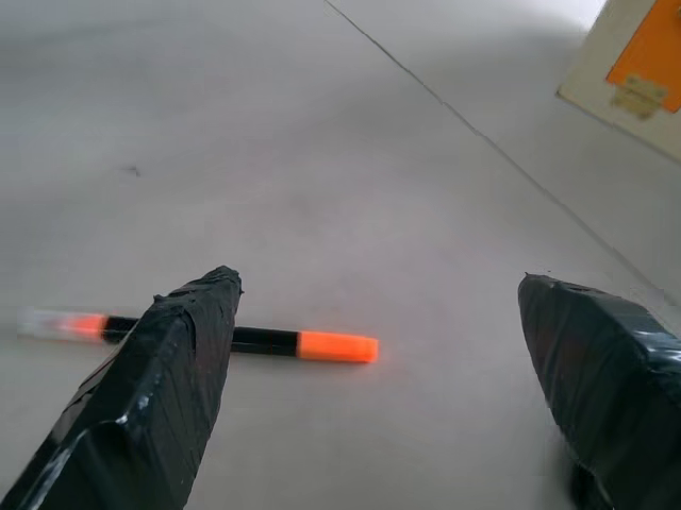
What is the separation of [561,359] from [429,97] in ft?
0.85

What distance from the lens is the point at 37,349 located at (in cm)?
17.8

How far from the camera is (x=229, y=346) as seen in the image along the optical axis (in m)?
0.10

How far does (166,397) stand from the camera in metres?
0.06

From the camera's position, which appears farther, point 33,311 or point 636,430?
point 33,311

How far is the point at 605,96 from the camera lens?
26.9cm

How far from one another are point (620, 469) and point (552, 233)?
19.2 centimetres

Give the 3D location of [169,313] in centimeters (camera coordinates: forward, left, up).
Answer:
(7.2, 2.8, -1.0)

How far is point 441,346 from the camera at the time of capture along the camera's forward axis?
188mm

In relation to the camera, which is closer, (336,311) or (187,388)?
(187,388)

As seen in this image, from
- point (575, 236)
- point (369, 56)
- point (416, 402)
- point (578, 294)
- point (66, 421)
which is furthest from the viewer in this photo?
point (369, 56)

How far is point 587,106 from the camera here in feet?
0.92

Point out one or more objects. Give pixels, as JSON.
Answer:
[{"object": "orange pen", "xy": [235, 340]}]

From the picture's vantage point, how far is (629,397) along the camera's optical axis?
0.204ft

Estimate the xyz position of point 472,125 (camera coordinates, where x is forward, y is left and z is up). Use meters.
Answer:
(0.284, -0.095, 0.089)

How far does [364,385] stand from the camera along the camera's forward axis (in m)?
0.18

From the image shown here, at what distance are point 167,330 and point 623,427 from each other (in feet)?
0.24

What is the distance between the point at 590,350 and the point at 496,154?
0.728 ft
